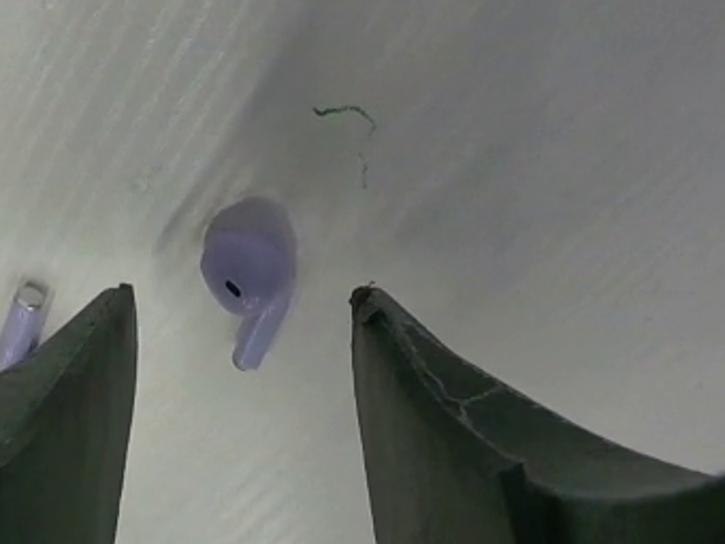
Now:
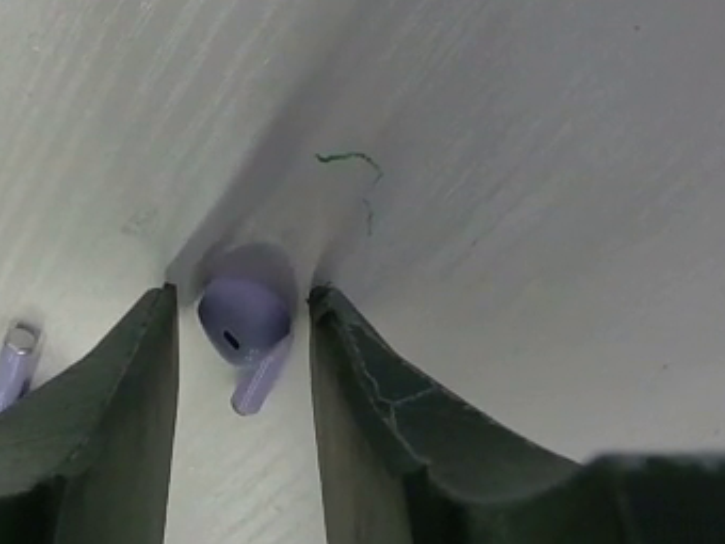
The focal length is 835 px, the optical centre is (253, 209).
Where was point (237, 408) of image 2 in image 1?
[238, 362]
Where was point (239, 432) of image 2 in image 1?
[240, 389]
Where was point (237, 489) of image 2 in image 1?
[238, 451]
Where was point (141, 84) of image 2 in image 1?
[148, 40]
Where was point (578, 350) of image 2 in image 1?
[565, 303]
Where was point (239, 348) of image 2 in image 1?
[241, 297]
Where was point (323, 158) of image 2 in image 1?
[319, 112]
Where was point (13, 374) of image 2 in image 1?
[22, 331]
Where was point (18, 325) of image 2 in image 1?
[27, 283]
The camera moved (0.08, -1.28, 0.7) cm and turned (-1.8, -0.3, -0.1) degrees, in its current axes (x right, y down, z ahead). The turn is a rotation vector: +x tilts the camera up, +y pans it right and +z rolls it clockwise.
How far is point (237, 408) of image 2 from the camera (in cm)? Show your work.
In image 1: (238, 362)
Lens distortion: small
With the camera's turn undone = (238, 362) rotated by (1.8, 0.3, 0.1) degrees = (242, 335)
Disparity in y = 335 − 408 = -73 px
Pixels from centre = 335 − 209 = 126 px
Depth = (focal length × move down − pixels from centre × move ahead) ÷ disparity = (835 × (-1.28) − 126 × 0.7) ÷ (-73) = (-1068.8 − 88.2) ÷ (-73) = -1157 ÷ (-73) = 15.8 cm
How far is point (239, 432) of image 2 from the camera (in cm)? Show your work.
In image 1: (240, 389)
Lens distortion: small
With the camera's turn undone = (240, 389) rotated by (1.8, 0.3, 0.1) degrees = (244, 362)
Disparity in y = 362 − 432 = -70 px
Pixels from centre = 362 − 209 = 153 px
Depth = (focal length × move down − pixels from centre × move ahead) ÷ disparity = (835 × (-1.28) − 153 × 0.7) ÷ (-70) = (-1068.8 − 107.1) ÷ (-70) = -1175.9 ÷ (-70) = 16.8 cm
